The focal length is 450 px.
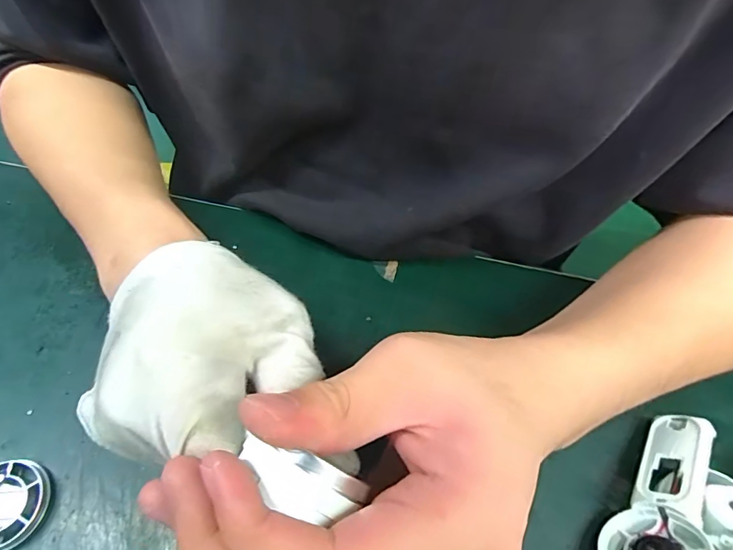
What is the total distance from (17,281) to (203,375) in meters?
0.209

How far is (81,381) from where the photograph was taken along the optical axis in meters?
0.225

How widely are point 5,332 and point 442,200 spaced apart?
0.853ft

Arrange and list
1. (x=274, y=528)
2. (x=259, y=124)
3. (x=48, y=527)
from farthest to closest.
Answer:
(x=259, y=124) → (x=48, y=527) → (x=274, y=528)

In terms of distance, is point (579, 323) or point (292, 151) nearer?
point (579, 323)

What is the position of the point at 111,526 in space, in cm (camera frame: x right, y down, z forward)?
(-11.7, 11.5, 18.8)

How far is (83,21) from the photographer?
247mm

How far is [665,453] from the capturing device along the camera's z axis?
0.230m

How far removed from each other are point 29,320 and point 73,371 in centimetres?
4.7

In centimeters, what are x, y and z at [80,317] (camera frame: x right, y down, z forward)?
(-17.1, 2.5, 24.5)

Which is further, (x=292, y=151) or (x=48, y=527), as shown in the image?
(x=292, y=151)

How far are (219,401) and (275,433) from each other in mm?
30

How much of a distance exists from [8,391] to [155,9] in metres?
0.217

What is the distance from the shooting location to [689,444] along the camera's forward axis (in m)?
0.227

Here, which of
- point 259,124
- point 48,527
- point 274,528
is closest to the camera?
point 274,528

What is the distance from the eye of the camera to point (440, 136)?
0.233m

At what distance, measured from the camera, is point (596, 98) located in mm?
202

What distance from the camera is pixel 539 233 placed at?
10.96 inches

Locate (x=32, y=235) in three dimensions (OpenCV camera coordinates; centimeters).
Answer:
(-22.5, -2.7, 27.4)

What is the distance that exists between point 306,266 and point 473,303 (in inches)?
4.21

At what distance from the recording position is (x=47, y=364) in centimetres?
22.7

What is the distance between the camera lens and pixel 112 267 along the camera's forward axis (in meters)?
0.195

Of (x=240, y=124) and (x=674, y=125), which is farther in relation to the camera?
(x=240, y=124)
